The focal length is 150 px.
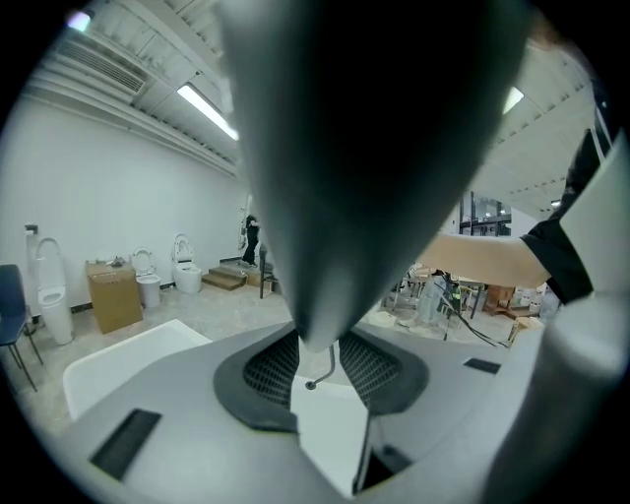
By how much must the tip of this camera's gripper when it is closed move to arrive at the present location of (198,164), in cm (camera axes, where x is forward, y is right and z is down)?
(214.3, -234.0, -179.1)

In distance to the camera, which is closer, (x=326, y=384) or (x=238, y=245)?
(x=326, y=384)

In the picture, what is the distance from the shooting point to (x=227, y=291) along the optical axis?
2474mm

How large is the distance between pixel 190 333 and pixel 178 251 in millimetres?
2349

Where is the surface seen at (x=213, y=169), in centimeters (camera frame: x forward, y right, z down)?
(265.4, -225.7, -181.6)

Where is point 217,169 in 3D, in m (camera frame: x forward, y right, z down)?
(2.747, -2.221, -1.858)

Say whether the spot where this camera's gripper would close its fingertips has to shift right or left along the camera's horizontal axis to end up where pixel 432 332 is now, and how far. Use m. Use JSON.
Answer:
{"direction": "right", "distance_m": 1.750}

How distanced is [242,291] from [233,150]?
2.909 meters

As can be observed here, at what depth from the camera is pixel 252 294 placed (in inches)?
99.29

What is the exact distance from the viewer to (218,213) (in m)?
3.074

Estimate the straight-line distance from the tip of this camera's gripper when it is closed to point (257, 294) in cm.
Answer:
278.3

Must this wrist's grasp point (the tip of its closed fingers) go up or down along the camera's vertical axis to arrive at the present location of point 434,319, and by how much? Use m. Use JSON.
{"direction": "down", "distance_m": 1.074}

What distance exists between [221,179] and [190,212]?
1149 millimetres

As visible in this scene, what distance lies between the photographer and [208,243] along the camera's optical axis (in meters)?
2.897

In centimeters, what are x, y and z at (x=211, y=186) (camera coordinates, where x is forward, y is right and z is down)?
(271.9, -228.9, -143.8)

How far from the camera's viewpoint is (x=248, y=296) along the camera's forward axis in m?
2.415

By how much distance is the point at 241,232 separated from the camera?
4.008 m

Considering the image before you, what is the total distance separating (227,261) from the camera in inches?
141.39

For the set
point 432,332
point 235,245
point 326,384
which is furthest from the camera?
point 235,245

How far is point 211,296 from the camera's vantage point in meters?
2.140

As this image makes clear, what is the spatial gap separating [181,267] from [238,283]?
111.0cm

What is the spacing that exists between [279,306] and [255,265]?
1713 millimetres

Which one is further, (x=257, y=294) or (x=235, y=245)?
(x=235, y=245)

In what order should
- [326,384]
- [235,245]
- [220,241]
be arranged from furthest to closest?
[235,245]
[220,241]
[326,384]

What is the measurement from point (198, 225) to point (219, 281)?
4.026ft

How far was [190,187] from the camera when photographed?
87.56 inches

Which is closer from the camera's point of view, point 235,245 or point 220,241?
point 220,241
